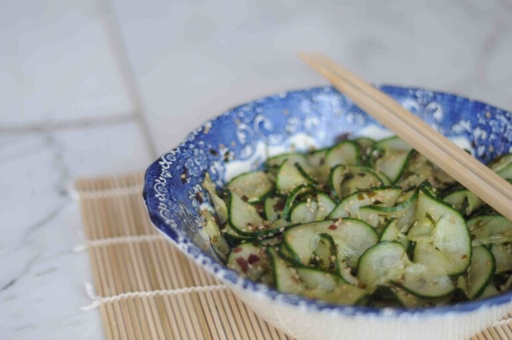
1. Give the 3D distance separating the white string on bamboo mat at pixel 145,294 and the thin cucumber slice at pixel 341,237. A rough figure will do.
103 mm
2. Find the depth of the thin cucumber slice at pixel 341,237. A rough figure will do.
400 mm
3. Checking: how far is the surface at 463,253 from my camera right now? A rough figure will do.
394 mm
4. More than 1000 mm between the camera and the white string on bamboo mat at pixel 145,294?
No
